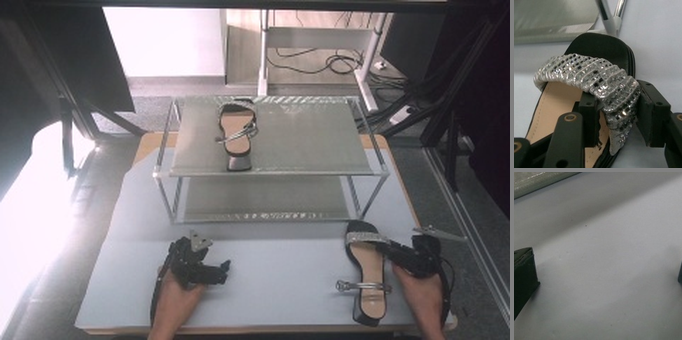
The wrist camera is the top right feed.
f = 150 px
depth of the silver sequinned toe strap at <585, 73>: 84mm
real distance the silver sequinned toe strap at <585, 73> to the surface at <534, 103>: 103mm
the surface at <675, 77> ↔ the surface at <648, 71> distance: 24mm
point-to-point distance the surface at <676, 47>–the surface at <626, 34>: 54mm
